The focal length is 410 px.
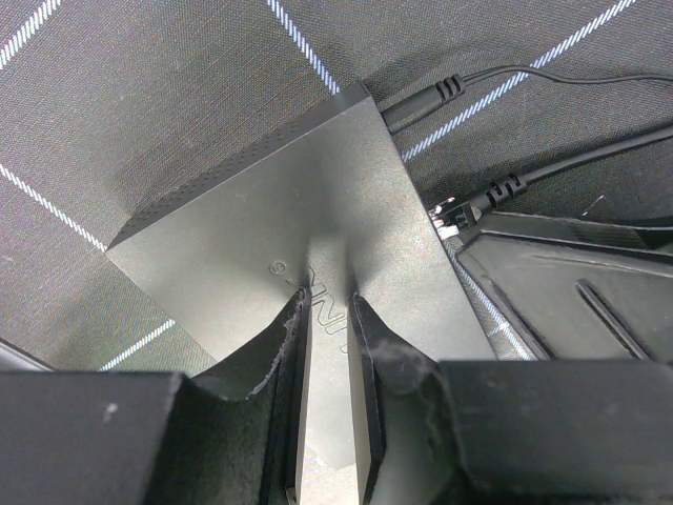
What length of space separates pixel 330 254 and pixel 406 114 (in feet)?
0.180

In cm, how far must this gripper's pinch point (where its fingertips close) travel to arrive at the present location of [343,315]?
1.8

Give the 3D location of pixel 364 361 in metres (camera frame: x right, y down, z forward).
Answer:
(0.006, 0.022, 0.086)

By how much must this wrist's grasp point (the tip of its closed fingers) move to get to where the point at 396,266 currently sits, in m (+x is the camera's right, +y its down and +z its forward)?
(0.025, -0.014, 0.002)

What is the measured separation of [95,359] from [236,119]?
134 millimetres

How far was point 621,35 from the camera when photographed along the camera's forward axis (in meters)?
0.135

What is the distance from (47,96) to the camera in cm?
13.1

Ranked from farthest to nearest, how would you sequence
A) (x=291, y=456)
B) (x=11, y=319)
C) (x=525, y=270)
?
(x=11, y=319) > (x=525, y=270) > (x=291, y=456)

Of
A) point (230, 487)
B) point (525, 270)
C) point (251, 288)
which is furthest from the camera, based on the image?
point (251, 288)

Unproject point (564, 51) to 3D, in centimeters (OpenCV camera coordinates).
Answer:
(7.5, -6.8, 13.6)

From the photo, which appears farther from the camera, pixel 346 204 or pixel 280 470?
pixel 346 204

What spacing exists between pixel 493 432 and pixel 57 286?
0.618 feet

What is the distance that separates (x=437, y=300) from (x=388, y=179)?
2.27 inches

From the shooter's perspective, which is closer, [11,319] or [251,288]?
[251,288]

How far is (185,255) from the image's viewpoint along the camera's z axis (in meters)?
0.141

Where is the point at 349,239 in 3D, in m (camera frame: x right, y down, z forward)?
(0.004, -0.005, 0.142)

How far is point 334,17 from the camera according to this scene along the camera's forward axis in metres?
0.126

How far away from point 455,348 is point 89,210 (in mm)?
158

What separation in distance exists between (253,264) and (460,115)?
8.9 centimetres

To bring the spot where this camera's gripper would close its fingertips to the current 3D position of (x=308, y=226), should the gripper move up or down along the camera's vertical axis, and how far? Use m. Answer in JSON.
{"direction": "up", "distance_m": 0.028}

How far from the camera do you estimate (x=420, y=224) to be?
14.3 centimetres

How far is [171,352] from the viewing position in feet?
0.633

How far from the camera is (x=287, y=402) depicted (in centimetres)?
7.7

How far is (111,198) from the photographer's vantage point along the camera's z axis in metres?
0.151

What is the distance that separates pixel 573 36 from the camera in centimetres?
13.4

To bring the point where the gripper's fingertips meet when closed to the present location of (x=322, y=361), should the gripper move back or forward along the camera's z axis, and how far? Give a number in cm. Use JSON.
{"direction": "forward", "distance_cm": 3.0}

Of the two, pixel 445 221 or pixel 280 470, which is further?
pixel 445 221
